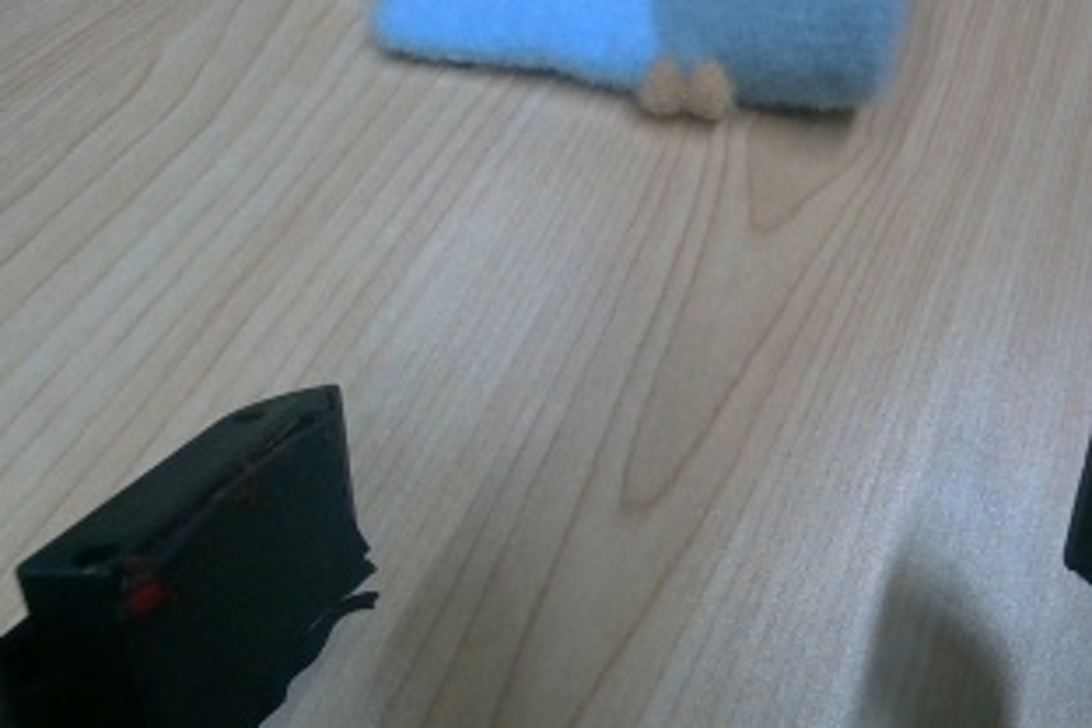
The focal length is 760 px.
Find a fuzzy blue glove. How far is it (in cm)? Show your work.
Pixel: (698, 40)
Edges: (383, 47), (890, 47)
Size in pixels = 890 − 383 = 507 px
Real size ≈ 10.1 cm
Depth = focal length × real size / size in pixels = 760 × 10.1 / 507 = 15.1 cm
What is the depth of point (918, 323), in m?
0.131
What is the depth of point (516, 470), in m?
0.116
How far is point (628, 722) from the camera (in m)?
0.100
